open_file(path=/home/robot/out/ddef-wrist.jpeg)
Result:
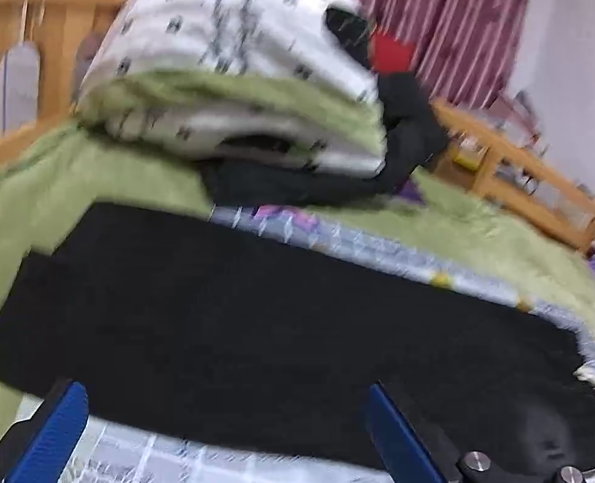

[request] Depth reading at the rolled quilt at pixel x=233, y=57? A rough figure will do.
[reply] About 61 centimetres.
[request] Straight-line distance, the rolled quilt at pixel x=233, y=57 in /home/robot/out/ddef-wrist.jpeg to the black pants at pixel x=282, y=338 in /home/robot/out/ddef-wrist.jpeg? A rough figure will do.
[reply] About 49 centimetres.
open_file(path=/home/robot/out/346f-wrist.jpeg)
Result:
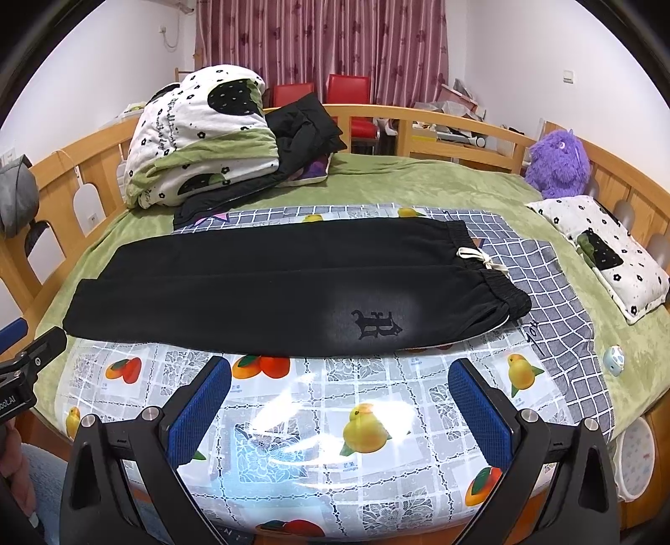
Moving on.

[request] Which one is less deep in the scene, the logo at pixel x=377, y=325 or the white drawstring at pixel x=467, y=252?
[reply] The logo.
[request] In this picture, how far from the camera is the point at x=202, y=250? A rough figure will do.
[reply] About 52 centimetres.
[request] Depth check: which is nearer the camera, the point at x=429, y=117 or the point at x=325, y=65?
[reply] The point at x=429, y=117.
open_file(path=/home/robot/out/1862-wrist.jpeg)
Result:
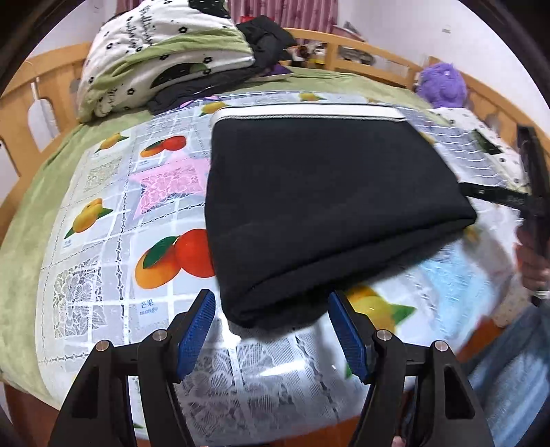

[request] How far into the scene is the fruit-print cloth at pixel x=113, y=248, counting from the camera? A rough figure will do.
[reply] About 17 centimetres.
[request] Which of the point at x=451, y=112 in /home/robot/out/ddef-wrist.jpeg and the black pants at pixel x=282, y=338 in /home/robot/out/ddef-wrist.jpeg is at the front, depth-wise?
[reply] The black pants at pixel x=282, y=338 in /home/robot/out/ddef-wrist.jpeg.
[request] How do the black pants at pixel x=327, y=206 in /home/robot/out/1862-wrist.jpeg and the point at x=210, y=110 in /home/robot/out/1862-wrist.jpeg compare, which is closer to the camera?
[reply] The black pants at pixel x=327, y=206 in /home/robot/out/1862-wrist.jpeg.
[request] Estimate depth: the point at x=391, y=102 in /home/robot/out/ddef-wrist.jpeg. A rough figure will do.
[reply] About 88 centimetres.
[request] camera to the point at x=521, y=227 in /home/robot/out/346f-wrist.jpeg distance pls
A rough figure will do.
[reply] About 65 centimetres.
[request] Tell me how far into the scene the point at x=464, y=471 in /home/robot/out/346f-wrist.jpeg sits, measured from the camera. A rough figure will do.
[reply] About 21 centimetres.
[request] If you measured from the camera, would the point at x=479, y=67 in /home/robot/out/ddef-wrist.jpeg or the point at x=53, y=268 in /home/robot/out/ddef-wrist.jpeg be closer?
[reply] The point at x=53, y=268 in /home/robot/out/ddef-wrist.jpeg.
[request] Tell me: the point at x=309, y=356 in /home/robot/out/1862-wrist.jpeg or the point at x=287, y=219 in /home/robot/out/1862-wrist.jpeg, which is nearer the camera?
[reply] The point at x=309, y=356 in /home/robot/out/1862-wrist.jpeg.
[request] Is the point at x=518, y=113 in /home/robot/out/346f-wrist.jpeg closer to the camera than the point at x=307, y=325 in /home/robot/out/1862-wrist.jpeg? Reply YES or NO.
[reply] NO.
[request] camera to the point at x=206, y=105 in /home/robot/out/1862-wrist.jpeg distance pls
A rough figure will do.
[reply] About 39 centimetres.
